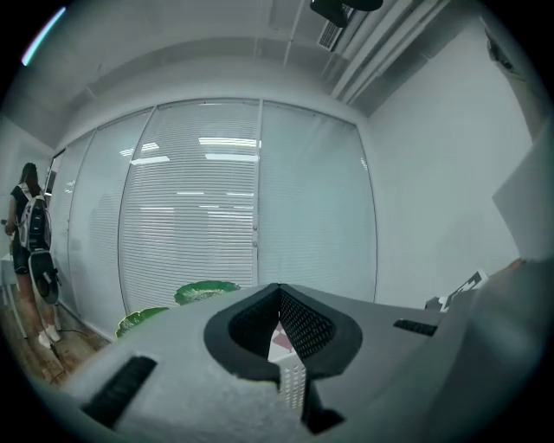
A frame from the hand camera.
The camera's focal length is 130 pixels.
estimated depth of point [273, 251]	83.5 centimetres
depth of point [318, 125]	104.1 centimetres
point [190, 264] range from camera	72.0 centimetres
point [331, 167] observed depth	100.1 centimetres
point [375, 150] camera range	115.9 centimetres
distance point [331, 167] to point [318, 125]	46.6 centimetres
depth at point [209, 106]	85.2 centimetres
